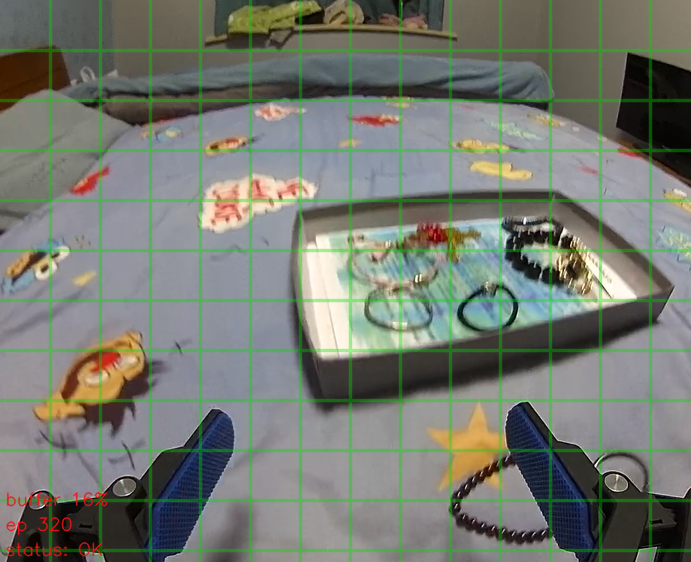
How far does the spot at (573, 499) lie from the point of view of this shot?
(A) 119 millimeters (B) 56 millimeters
(B)
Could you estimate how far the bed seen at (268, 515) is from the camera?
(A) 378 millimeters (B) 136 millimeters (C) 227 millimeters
(B)
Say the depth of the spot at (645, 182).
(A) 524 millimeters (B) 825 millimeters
(A)
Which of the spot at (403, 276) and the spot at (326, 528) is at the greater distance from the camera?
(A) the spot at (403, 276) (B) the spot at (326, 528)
(A)
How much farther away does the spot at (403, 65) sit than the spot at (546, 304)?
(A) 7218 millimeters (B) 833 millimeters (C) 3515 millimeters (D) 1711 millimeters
(B)
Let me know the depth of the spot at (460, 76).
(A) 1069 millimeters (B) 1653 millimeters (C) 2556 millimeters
(A)
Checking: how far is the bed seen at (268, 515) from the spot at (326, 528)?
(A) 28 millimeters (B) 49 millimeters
(A)
